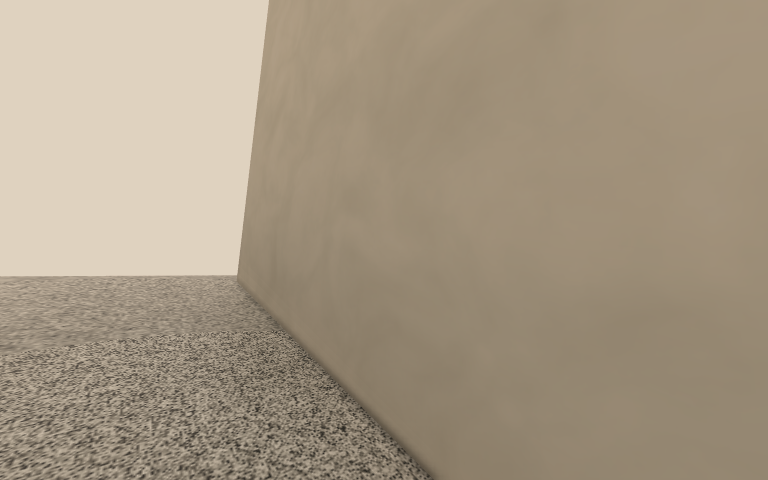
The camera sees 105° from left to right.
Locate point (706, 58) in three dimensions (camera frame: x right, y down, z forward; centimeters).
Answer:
(44.8, -25.2, 41.3)

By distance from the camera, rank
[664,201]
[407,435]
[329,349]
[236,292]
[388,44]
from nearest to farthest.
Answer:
[664,201] → [407,435] → [388,44] → [329,349] → [236,292]

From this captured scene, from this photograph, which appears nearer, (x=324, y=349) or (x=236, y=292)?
(x=324, y=349)

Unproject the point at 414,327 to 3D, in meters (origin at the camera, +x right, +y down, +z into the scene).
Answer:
(0.082, 0.234, 0.797)

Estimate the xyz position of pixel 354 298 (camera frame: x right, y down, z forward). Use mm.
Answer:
(-101, 200, 1020)

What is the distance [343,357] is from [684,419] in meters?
0.862

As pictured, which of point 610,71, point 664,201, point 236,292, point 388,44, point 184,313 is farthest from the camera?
point 236,292

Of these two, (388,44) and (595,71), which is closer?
(595,71)

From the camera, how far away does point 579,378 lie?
1.644 ft

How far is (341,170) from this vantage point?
1146 millimetres

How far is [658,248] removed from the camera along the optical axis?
1.434 feet

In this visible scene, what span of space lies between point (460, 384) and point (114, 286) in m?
2.001

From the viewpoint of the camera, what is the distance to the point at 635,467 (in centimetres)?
43.9

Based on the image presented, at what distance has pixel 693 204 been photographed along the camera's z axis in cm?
41.3

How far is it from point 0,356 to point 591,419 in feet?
5.277

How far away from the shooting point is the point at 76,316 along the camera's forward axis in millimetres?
1274

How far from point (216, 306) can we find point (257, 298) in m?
0.228

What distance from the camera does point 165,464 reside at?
2.137 ft

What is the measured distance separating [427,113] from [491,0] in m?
0.275

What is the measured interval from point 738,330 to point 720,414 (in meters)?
0.111

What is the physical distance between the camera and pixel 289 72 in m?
1.651

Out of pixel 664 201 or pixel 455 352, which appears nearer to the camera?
pixel 664 201

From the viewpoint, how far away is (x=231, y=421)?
31.69 inches
